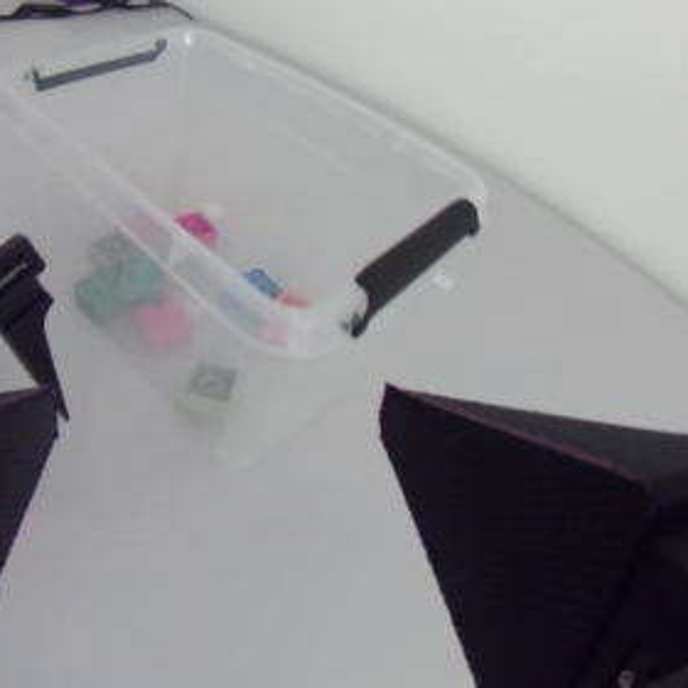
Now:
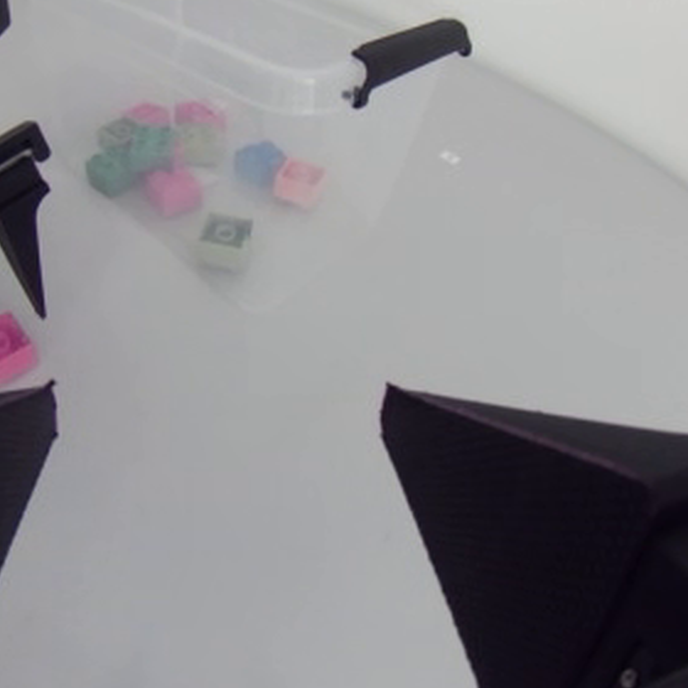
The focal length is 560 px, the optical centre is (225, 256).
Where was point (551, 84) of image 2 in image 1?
[551, 185]
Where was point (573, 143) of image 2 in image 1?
[568, 254]
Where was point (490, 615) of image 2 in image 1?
on the gripper
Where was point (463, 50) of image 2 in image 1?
[473, 231]
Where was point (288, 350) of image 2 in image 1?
[268, 502]
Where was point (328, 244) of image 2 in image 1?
[313, 396]
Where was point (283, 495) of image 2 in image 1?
[255, 644]
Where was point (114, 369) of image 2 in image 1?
[100, 515]
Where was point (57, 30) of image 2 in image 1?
[50, 166]
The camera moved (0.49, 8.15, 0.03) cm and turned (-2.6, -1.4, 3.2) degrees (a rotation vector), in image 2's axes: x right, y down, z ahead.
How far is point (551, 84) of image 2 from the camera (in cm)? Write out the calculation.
In image 1: (551, 185)
Lens distortion: too large to triangulate
Depth: about 62.5 cm
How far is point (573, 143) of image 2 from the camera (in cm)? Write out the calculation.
In image 1: (568, 254)
Lens distortion: too large to triangulate
Depth: about 55.6 cm
